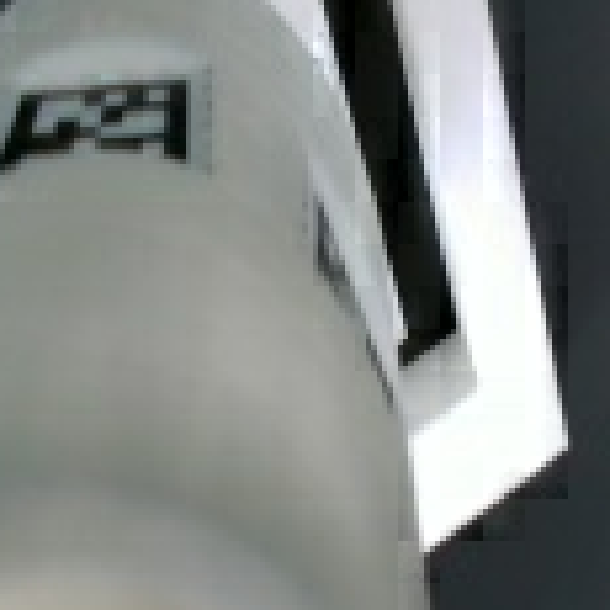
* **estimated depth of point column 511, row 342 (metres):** 0.224
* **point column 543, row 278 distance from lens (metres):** 0.251
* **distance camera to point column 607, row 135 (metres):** 0.245
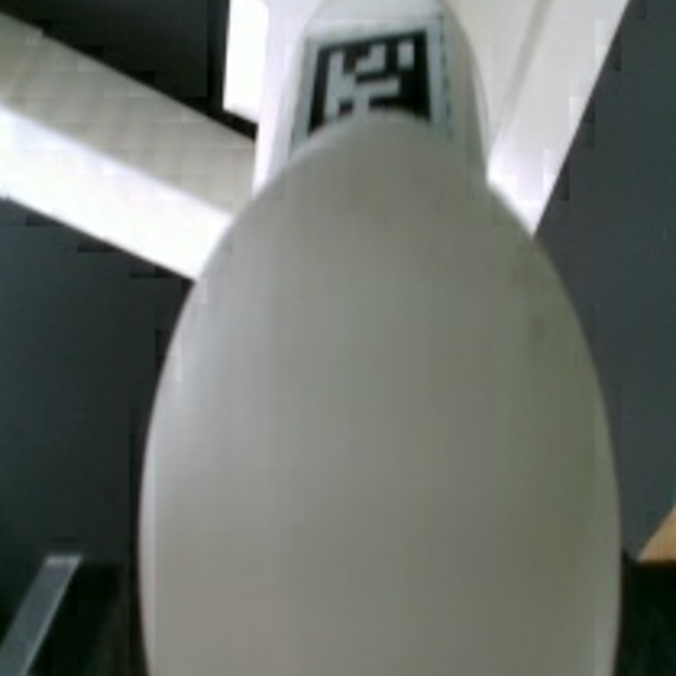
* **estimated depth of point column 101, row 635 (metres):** 0.084
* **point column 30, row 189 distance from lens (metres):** 0.167
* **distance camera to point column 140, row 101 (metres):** 0.179
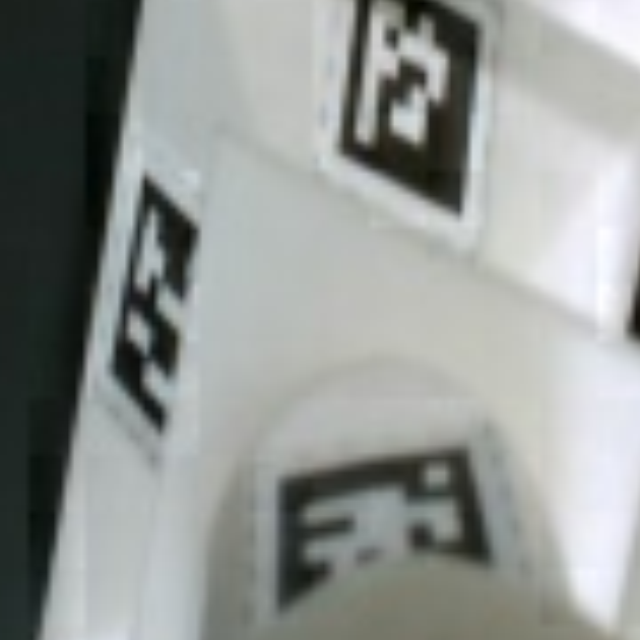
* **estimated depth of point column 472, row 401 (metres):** 0.131
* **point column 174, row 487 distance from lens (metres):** 0.136
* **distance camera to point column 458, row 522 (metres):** 0.112
